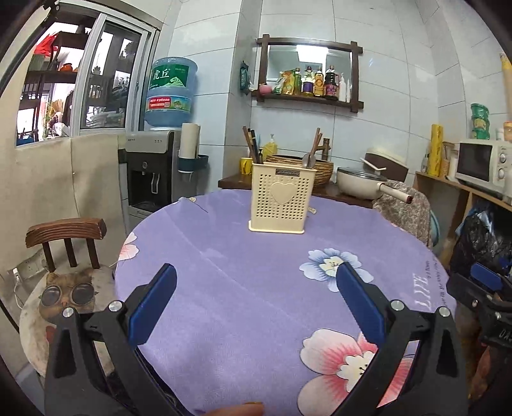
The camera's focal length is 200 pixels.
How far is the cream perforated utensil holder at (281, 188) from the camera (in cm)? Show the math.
True size ≈ 12.9 cm
Opposite edges: (252, 196), (308, 200)
Apparent size = √((308 - 252)² + (200 - 196)²) = 56 px
Distance from the camera = focal length × true size / apparent size = 200 × 12.9 / 56 = 46.1 cm
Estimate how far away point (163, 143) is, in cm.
78.6
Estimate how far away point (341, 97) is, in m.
1.045
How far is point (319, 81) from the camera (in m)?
1.050
